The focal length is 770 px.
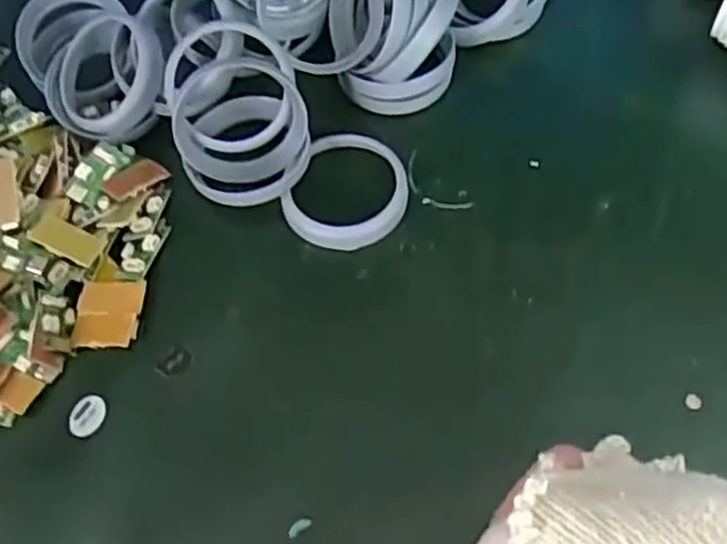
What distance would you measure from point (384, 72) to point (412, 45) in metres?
0.018

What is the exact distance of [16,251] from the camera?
335 millimetres

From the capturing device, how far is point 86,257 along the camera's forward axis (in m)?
0.342

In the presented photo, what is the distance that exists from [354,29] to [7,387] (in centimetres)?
23.5

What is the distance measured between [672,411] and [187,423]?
0.192m

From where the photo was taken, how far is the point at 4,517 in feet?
0.981

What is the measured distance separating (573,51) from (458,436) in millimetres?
216

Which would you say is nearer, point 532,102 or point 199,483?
point 199,483

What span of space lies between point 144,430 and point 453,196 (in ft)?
0.563

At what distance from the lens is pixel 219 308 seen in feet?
1.089

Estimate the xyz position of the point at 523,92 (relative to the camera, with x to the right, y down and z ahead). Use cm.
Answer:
(8.1, -9.2, 39.2)

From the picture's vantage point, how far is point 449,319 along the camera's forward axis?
1.088ft

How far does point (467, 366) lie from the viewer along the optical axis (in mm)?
323

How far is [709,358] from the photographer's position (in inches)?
12.37

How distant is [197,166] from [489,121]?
144 millimetres

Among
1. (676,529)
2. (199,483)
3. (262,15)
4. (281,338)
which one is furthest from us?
(262,15)

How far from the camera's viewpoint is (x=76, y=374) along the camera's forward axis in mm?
322

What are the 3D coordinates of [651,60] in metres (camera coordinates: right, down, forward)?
(0.147, -0.108, 0.394)

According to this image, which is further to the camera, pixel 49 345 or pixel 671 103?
pixel 671 103

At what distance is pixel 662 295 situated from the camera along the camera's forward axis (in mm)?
328

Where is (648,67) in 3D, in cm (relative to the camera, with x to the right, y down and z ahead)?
(14.5, -10.4, 39.2)

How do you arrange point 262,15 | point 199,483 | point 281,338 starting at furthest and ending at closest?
point 262,15, point 281,338, point 199,483
